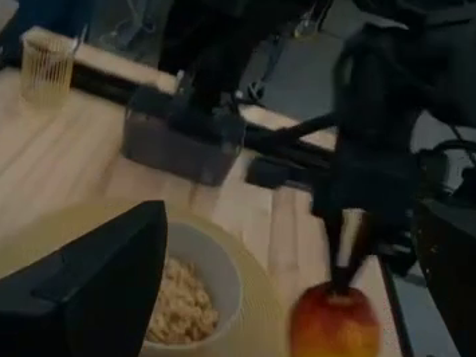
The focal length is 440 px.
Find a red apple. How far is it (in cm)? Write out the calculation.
Location: (333, 318)
Endpoints: (290, 333), (380, 333)
Size in pixels = 380 - 290 = 90 px
Physical size ≈ 7.0 cm
Depth = focal length * physical size / size in pixels = 440 * 7.0 / 90 = 34.2 cm
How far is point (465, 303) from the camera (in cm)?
8.4
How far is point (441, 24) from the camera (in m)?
0.278
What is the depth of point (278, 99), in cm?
324.2
